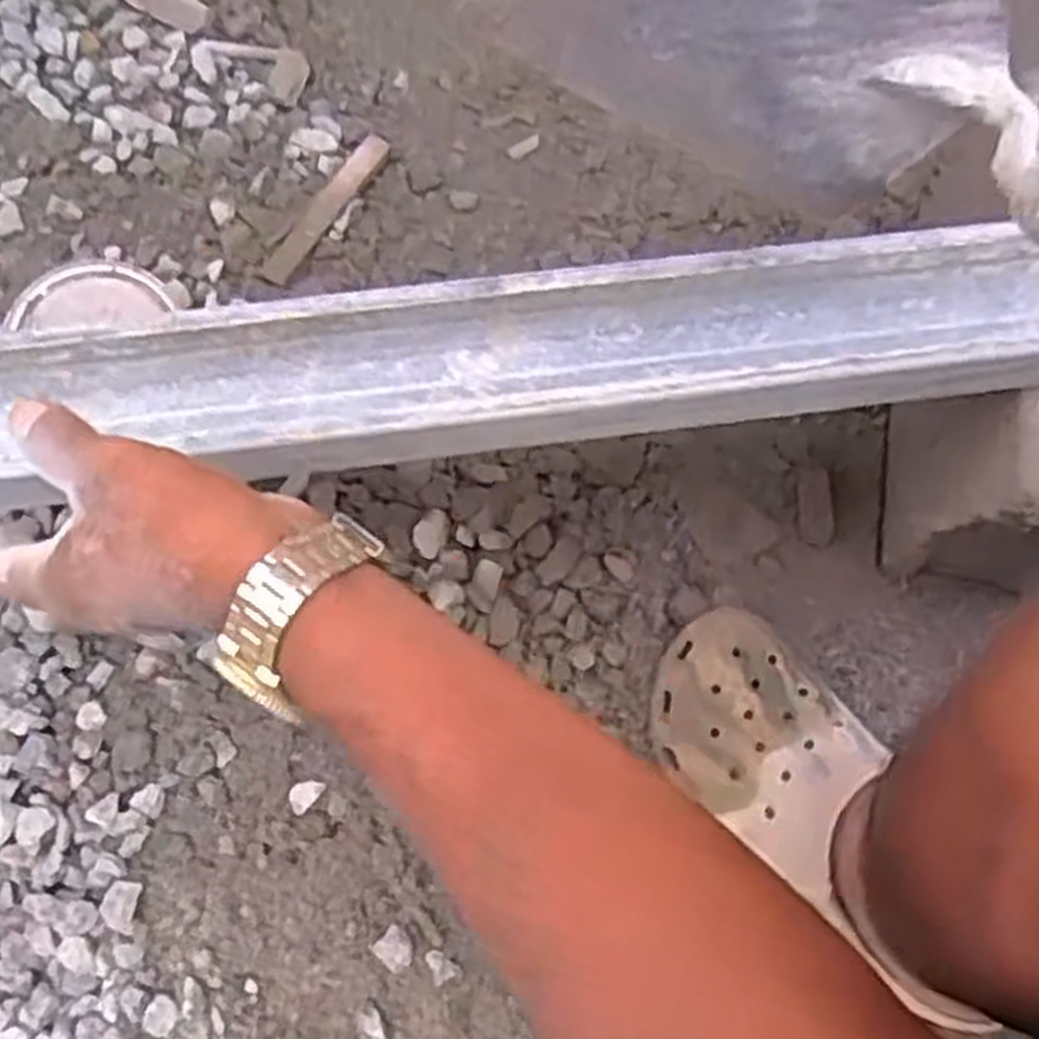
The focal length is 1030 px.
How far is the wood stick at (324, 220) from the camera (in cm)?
77.1
